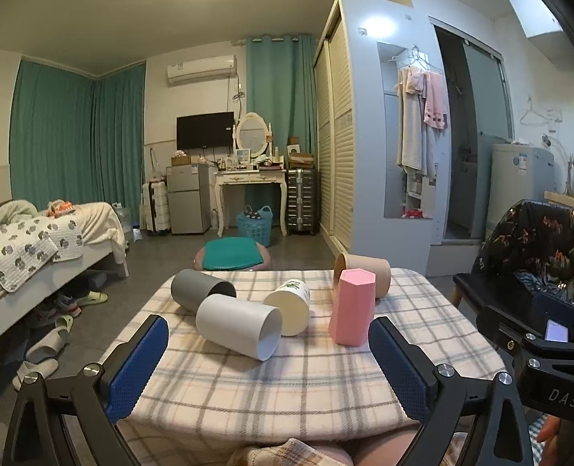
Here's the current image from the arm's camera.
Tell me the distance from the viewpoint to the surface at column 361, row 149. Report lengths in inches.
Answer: 54.5 inches.
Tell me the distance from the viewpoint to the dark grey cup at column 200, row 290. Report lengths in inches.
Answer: 13.9 inches.
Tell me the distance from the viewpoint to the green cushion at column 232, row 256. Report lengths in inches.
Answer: 30.9 inches.
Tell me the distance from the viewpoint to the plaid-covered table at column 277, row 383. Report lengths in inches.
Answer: 9.9 inches.
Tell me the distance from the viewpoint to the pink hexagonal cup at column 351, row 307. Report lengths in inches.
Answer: 12.0 inches.
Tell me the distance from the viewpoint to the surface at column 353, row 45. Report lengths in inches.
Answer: 47.1 inches.
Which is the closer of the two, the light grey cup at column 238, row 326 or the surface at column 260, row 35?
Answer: That would be the light grey cup at column 238, row 326.
